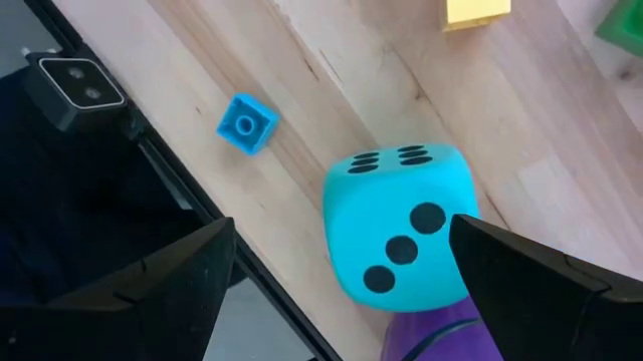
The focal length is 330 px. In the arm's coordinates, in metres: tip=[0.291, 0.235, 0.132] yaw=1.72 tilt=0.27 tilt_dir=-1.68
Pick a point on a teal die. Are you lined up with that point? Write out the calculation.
Teal die: pixel (398, 190)
Going straight down, the gripper lands at: (371, 183)
Gap right in the picture ≈ 0.013 m
Gap up in the picture ≈ -0.002 m
Picture right, in the arm's axes = (cos(yaw), sin(yaw)) = (cos(1.72), sin(1.72)) = (-0.149, 0.989)
Picture up, in the arm's axes = (-sin(yaw), cos(yaw)) = (-0.989, -0.149)
Move = gap right × picture right + gap up × picture up = 0.013 × (-0.149, 0.989) + (-0.002) × (-0.989, -0.149) = (0.000, 0.013) m
Goal = tip + move = (0.291, 0.235) + (0.000, 0.013) = (0.291, 0.248) m
Distance to move = √(0.000² + 0.013²) = 0.013 m
Lined up (within 0.02 m)? 0.013 < 0.02, so yes
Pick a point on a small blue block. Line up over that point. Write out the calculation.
Small blue block: pixel (246, 126)
Going straight down, the gripper lands at: (371, 183)
Gap right in the picture ≈ -0.096 m
Gap up in the picture ≈ 0.018 m
Picture right, in the arm's axes = (cos(yaw), sin(yaw)) = (cos(1.72), sin(1.72)) = (-0.149, 0.989)
Picture up, in the arm's axes = (-sin(yaw), cos(yaw)) = (-0.989, -0.149)
Move = gap right × picture right + gap up × picture up = -0.096 × (-0.149, 0.989) + 0.018 × (-0.989, -0.149) = (-0.003, -0.098) m
Goal = tip + move = (0.291, 0.235) + (-0.003, -0.098) = (0.288, 0.137) m
Distance to move = √((-0.003)² + (-0.098)²) = 0.098 m
Lined up already (within 0.02 m)? 0.098 ≥ 0.02, so no
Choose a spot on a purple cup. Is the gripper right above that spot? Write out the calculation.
Purple cup: pixel (463, 342)
Going straight down, the gripper lands at: (371, 183)
Gap right in the picture ≈ 0.050 m
Gap up in the picture ≈ -0.071 m
Picture right, in the arm's axes = (cos(yaw), sin(yaw)) = (cos(1.72), sin(1.72)) = (-0.149, 0.989)
Picture up, in the arm's axes = (-sin(yaw), cos(yaw)) = (-0.989, -0.149)
Move = gap right × picture right + gap up × picture up = 0.050 × (-0.149, 0.989) + (-0.071) × (-0.989, -0.149) = (0.063, 0.060) m
Goal = tip + move = (0.291, 0.235) + (0.063, 0.060) = (0.354, 0.295) m
Distance to move = √(0.063² + 0.060²) = 0.087 m
Lined up (within 0.02 m)? 0.087 ≥ 0.02, so no
